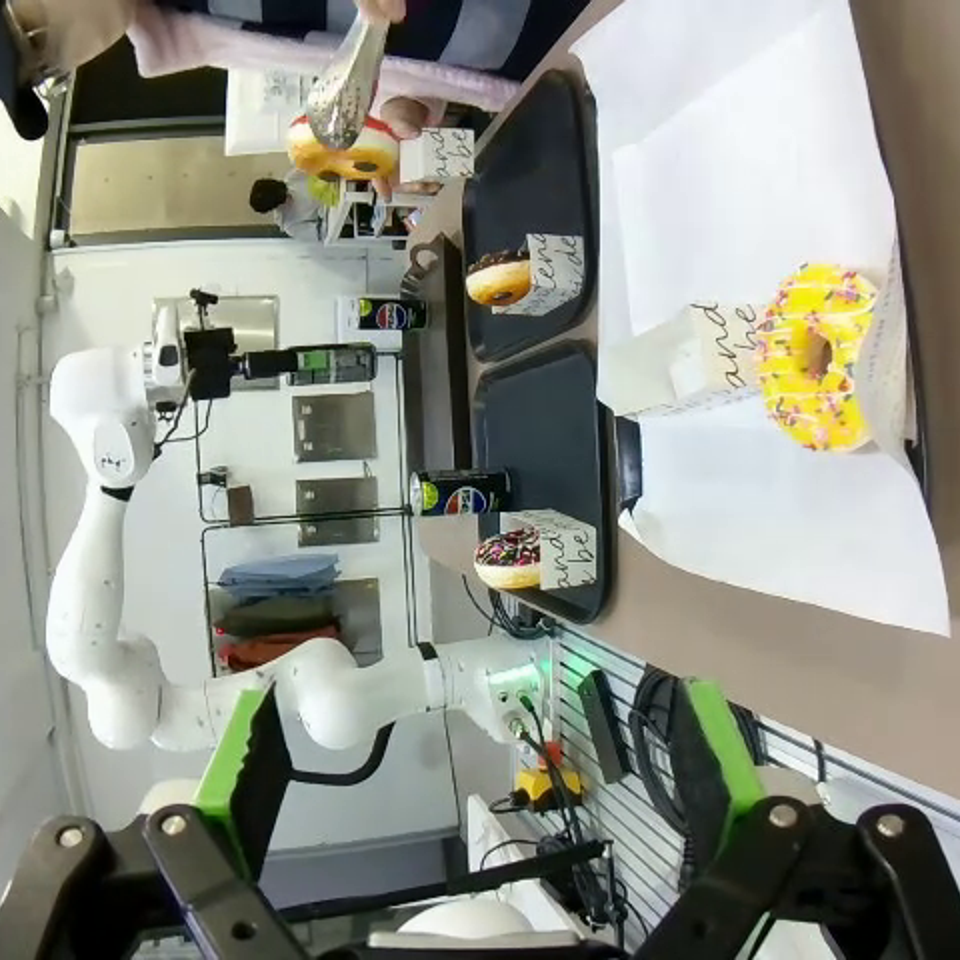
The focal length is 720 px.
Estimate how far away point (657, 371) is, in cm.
46.1
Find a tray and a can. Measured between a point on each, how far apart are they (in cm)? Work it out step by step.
Tray: at (539, 415), depth ≈ 75.9 cm
Can: at (379, 315), depth ≈ 110.5 cm
Offset across the image ≈ 28.7 cm
Depth offset = 110.5 - 75.9 = 34.6 cm
Total distance = √(offset across the image² + depth offset²) = √(28.7² + 34.6²) = 45.0 cm
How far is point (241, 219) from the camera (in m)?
4.193
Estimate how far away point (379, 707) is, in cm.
108.7
